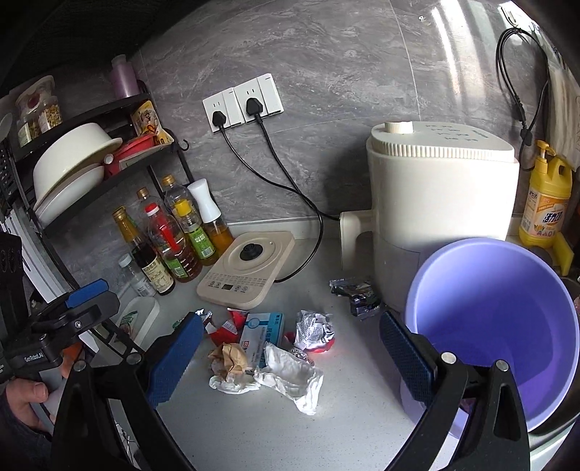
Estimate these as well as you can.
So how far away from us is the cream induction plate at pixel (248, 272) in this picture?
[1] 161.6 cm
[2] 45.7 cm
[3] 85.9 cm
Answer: 2
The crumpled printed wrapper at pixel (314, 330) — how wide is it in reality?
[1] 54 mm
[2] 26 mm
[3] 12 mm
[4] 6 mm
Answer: 1
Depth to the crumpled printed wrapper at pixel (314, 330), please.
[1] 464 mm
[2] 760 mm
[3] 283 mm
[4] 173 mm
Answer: 3
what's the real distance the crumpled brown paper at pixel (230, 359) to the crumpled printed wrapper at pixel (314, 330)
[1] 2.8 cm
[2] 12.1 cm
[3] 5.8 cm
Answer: 2
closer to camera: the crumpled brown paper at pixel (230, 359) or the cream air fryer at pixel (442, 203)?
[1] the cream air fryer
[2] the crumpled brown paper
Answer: 1
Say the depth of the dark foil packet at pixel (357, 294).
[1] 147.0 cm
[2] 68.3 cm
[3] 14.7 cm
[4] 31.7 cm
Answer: 4
